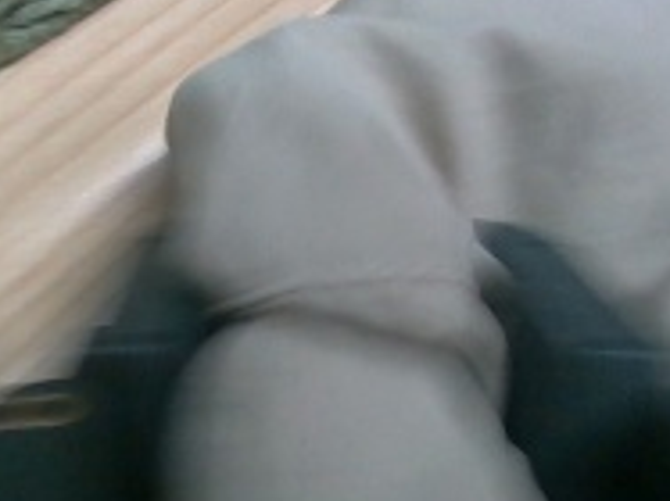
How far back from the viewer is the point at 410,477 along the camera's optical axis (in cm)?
8.1

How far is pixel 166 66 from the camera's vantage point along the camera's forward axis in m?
0.136

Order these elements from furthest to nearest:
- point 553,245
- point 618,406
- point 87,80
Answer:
1. point 87,80
2. point 553,245
3. point 618,406

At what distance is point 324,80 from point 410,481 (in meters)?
0.047

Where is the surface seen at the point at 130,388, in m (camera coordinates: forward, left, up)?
(0.073, 0.020, -0.013)

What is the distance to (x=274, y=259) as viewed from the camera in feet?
0.287

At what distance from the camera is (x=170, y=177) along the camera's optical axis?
123 millimetres

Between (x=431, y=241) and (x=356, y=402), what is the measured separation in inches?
0.81

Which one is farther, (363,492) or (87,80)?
(87,80)

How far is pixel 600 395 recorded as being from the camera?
7.8 centimetres

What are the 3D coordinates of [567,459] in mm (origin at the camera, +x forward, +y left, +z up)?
(80, -23, -21)

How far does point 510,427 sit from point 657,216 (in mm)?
43

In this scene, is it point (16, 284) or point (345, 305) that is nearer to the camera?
point (345, 305)

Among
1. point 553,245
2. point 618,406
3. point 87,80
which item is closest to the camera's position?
point 618,406

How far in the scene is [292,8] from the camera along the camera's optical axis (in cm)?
14.8

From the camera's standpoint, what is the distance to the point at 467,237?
9.4 centimetres

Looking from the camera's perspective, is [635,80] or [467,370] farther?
[635,80]

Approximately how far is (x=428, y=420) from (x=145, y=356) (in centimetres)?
3.1

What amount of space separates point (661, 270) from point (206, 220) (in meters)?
0.061

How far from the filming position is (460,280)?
0.090 meters

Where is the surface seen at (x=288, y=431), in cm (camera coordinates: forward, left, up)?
(8.2, 0.5, -1.9)

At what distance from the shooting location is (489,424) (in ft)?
0.280
